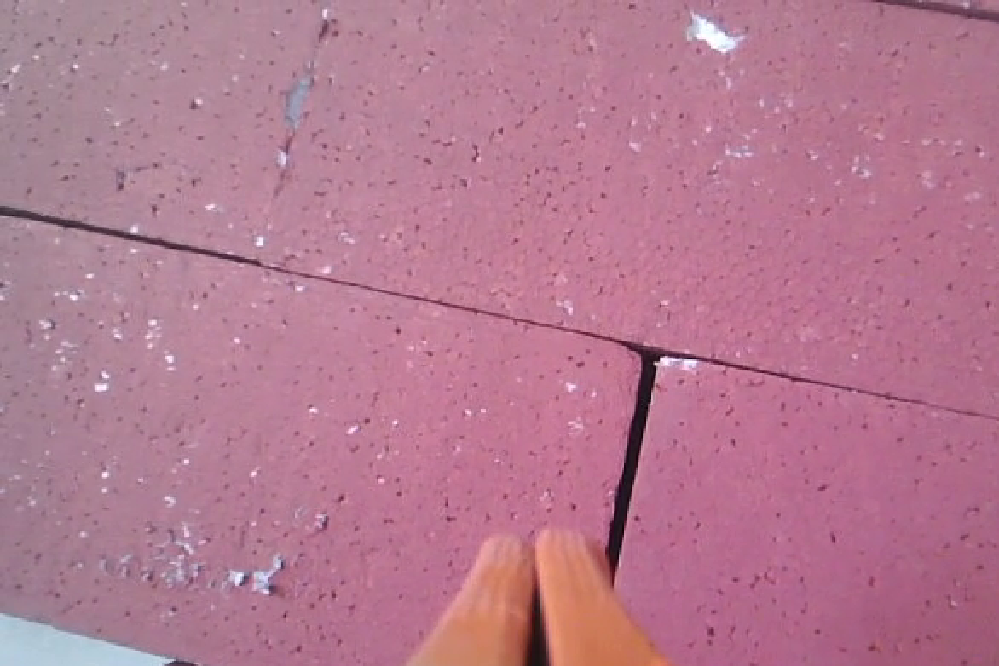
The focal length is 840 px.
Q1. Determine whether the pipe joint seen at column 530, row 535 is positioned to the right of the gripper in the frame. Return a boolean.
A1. There isn't a pipe joint in this view.

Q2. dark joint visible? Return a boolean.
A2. true

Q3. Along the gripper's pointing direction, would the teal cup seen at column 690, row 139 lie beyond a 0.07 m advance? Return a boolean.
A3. I can't see the teal cup here.

